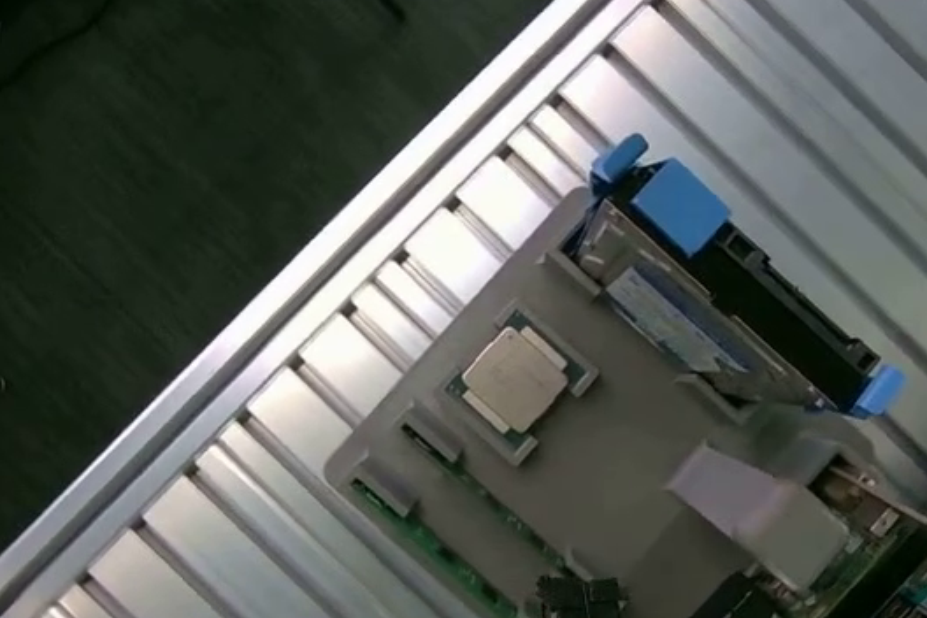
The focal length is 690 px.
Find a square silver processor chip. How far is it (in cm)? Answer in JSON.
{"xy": [515, 378], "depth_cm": 35.0}
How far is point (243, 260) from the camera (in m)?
1.21
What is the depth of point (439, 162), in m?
0.38
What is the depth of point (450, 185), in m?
0.38
